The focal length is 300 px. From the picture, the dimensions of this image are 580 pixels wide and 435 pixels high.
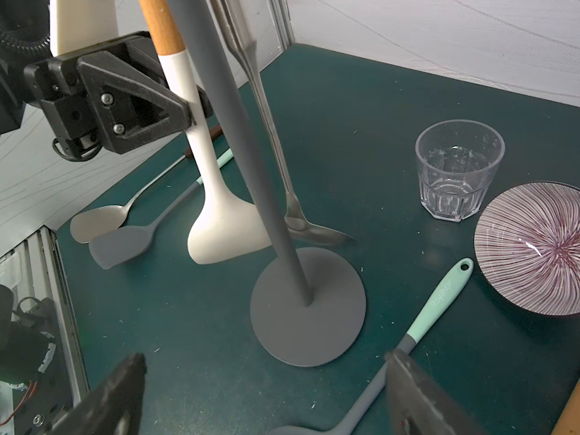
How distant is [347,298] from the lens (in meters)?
0.379

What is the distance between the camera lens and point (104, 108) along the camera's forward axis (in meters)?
0.199

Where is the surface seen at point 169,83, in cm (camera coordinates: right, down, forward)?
(-8.1, -8.4, 19.3)

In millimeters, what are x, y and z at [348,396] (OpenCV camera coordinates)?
(56, 166, 326)

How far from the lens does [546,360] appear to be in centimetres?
31.0

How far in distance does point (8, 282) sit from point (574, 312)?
815 millimetres

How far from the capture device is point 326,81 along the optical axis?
672 millimetres

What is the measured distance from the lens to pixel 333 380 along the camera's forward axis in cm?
33.6

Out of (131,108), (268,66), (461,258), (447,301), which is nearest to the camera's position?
(131,108)

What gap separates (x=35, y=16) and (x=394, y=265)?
417 millimetres

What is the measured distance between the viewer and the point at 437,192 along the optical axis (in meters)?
0.377

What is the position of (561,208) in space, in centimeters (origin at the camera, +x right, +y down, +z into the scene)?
(26.8, -1.0, 33.3)

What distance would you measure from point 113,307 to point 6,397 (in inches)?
6.41

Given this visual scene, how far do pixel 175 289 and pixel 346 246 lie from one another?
255 mm

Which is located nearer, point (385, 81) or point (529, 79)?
point (529, 79)

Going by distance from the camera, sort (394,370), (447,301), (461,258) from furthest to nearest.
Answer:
(461,258)
(447,301)
(394,370)

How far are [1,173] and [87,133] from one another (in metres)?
0.512

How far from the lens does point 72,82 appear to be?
193mm

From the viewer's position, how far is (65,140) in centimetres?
20.6

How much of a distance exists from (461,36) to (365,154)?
24.9 centimetres

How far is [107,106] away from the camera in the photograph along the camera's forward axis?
7.83 inches

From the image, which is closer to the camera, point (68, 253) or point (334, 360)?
point (334, 360)

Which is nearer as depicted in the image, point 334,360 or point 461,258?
point 334,360
